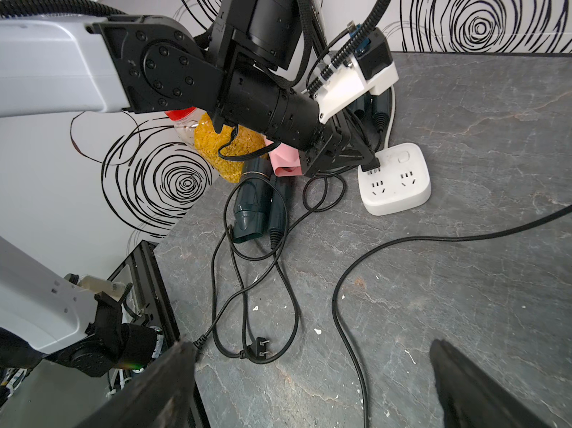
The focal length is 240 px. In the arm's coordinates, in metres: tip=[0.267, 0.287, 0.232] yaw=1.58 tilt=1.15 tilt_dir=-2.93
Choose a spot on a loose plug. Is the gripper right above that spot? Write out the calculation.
Loose plug: at (259, 347)
Where the gripper would land: (400, 389)
Offset right in the image: about -0.186 m
Offset up in the image: about 0.049 m
Image right, in the arm's axes = (cos(yaw), sin(yaw)) = (cos(1.58), sin(1.58)) = (-0.009, 1.000)
Image up, in the arm's axes = (-sin(yaw), cos(yaw)) = (-1.000, -0.009)
Move = offset right * image right + offset up * image up = -0.186 * (-0.009, 1.000) + 0.049 * (-1.000, -0.009) = (-0.047, -0.186) m
Target = tip + move = (0.267, 0.287) + (-0.047, -0.186) = (0.220, 0.101) m
Length of the move = sqrt((-0.047)^2 + (-0.186)^2) = 0.192 m
Lined up (within 0.02 m)? 0.192 >= 0.02, so no
